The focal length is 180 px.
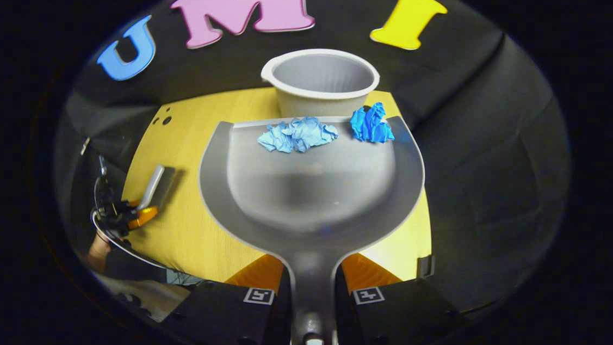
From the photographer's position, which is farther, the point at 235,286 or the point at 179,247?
the point at 179,247

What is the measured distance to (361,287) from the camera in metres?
0.07

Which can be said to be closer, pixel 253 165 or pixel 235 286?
pixel 235 286

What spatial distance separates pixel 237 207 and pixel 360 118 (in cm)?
16.3

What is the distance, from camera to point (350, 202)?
0.16m

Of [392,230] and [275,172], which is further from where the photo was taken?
[275,172]

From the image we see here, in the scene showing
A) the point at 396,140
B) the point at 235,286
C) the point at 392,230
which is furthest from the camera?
the point at 396,140

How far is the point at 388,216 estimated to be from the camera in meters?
0.13

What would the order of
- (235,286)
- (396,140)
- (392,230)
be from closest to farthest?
(235,286)
(392,230)
(396,140)

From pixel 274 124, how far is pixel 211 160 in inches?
3.34

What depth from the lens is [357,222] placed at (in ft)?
0.49

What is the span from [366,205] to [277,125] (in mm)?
135

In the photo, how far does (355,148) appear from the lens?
0.579 feet

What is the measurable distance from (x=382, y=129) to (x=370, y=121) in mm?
16

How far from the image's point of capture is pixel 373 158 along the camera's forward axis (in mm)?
171

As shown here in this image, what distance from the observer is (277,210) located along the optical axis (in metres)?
0.16

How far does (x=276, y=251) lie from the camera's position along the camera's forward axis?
0.11 m

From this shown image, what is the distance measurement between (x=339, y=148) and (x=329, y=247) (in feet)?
0.36

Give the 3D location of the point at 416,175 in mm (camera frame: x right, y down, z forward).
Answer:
(97, 3, 130)

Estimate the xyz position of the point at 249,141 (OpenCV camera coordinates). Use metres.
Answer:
(-0.067, -0.040, 0.192)

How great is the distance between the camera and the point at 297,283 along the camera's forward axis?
0.282 feet

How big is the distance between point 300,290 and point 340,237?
0.231 ft

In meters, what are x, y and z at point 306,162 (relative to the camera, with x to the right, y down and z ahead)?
(0.000, -0.011, 0.179)
